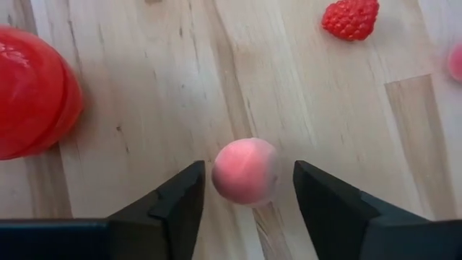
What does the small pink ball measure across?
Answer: Roughly 2.8 centimeters.
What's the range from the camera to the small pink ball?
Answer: About 9.5 centimeters.
